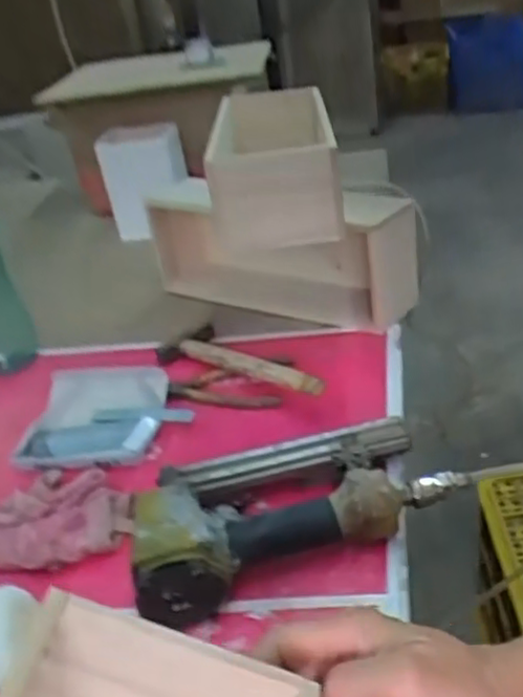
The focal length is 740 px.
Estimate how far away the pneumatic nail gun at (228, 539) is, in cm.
57.4
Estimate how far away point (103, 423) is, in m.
0.711
